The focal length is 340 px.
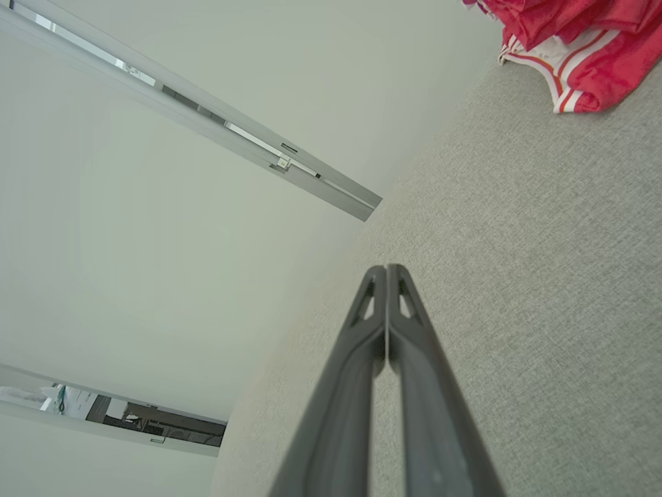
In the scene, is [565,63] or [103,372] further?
[103,372]

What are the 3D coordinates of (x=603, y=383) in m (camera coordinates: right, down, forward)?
(0.117, 0.058, 0.131)

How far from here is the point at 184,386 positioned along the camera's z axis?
1197mm

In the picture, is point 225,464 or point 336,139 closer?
point 225,464

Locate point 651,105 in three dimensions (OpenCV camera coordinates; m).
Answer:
(0.171, -0.077, 0.157)

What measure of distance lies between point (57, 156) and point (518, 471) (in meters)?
0.933

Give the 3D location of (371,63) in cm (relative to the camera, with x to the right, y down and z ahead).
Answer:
(7.8, -35.7, 64.6)

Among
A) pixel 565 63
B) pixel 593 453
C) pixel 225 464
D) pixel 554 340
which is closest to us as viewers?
pixel 593 453

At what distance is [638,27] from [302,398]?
1.326 ft

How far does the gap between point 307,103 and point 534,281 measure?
24.49 inches

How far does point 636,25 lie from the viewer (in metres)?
0.160

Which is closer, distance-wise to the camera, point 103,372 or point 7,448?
point 7,448

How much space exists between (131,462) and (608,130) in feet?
4.200

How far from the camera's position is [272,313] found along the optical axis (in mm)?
1018

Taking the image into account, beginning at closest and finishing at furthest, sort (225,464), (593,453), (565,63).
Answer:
1. (593,453)
2. (565,63)
3. (225,464)

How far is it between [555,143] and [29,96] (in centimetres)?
88.0

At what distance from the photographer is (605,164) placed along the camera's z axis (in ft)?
0.553

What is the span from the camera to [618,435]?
0.119 meters

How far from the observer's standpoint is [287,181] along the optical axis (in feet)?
2.597

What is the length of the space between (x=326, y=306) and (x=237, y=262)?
539 mm

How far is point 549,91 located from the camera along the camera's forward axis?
233 millimetres

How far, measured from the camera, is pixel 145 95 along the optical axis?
68.9 centimetres

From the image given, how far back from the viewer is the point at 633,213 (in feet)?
0.476
